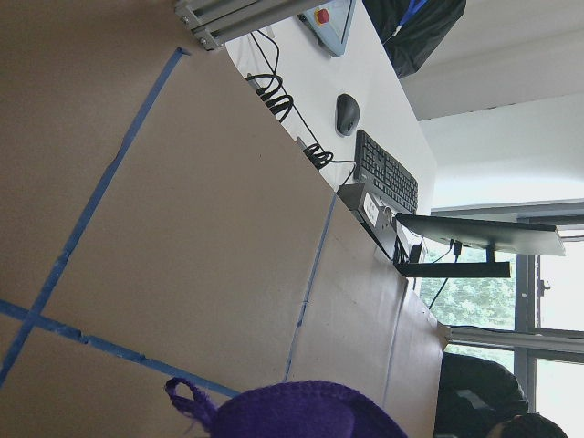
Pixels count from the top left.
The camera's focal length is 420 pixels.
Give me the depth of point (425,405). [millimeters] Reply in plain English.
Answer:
Its depth is about 1196 mm.
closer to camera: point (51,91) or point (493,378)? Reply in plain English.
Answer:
Point (51,91) is closer.
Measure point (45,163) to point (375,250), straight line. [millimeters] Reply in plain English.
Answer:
Close to 722 mm.
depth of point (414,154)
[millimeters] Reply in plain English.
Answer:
Looks like 1526 mm.
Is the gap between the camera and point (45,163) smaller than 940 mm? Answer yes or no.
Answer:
yes
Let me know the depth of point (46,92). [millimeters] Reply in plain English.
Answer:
387 mm from the camera.
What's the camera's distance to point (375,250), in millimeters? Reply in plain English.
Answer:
It's about 964 mm away.
